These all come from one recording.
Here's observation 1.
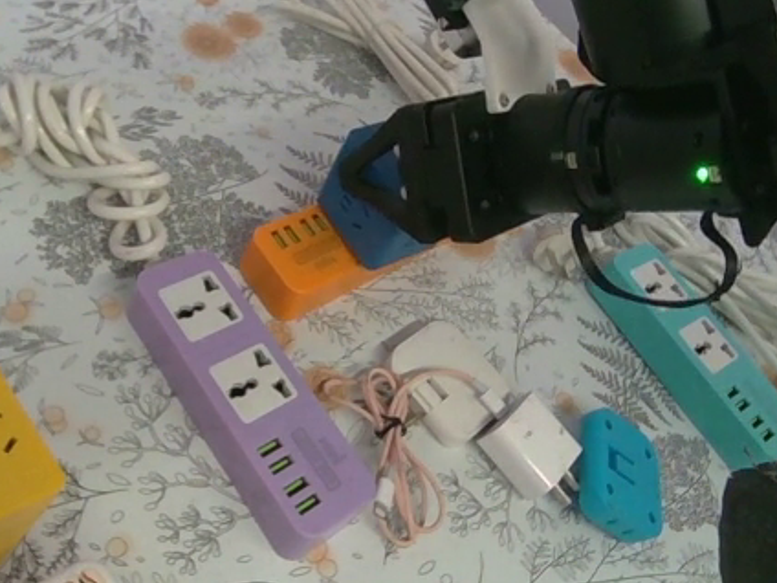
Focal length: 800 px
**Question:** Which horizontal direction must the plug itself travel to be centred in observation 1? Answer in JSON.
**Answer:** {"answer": "left"}

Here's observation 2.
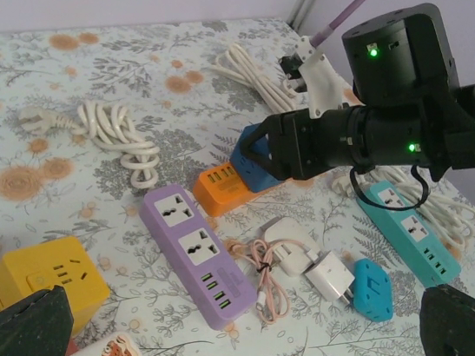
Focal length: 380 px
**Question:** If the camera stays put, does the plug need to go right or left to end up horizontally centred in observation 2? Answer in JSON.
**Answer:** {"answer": "left"}

